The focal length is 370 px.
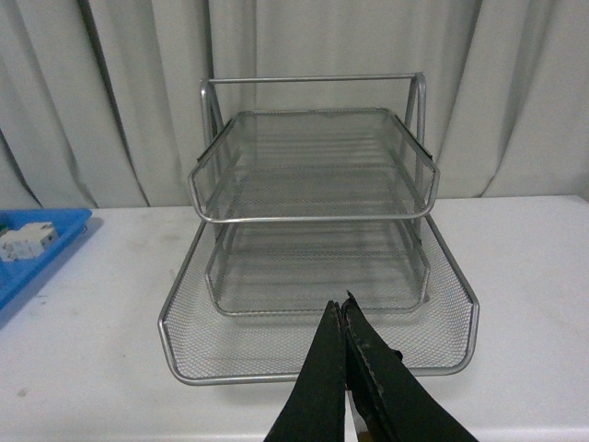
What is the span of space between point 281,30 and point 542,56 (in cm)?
39.6

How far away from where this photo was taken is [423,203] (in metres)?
0.39

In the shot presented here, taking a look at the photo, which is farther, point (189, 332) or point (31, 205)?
point (31, 205)

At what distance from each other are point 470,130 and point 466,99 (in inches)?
2.24

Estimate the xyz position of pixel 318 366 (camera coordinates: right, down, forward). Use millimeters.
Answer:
(5, 28, 72)

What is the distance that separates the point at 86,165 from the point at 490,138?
72.7cm

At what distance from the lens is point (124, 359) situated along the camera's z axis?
1.384 ft

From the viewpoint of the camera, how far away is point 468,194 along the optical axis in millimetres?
710

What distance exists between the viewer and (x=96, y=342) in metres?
0.45

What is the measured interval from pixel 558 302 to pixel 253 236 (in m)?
0.45

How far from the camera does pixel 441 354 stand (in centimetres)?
29.0

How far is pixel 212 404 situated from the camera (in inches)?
14.54

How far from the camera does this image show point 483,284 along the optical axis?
516 millimetres

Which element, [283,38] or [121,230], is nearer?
[283,38]

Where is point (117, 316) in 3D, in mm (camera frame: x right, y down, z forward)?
(-235, 120, 482)

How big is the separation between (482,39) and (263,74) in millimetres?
338

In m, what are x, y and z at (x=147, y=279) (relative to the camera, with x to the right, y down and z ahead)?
(-0.220, 0.081, 0.545)

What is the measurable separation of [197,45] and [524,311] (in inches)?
23.40

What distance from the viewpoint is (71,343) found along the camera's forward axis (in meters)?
0.45

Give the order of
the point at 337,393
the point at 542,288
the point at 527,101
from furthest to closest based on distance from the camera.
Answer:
the point at 527,101 → the point at 542,288 → the point at 337,393

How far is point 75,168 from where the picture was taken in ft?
2.24

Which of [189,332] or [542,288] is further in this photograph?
[542,288]

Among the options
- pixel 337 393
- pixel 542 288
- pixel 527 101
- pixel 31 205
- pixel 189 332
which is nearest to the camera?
pixel 337 393
